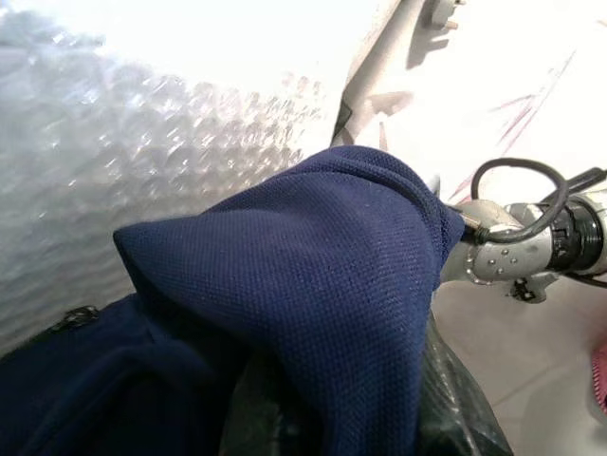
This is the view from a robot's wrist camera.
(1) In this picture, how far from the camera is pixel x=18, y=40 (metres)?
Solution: 0.069
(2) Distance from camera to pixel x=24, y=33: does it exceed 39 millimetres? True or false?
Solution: true
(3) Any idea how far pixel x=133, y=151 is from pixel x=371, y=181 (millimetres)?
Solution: 63
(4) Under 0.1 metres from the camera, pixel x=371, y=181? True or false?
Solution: true
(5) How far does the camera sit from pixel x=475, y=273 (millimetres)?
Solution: 261
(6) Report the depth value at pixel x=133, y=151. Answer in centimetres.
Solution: 10.2
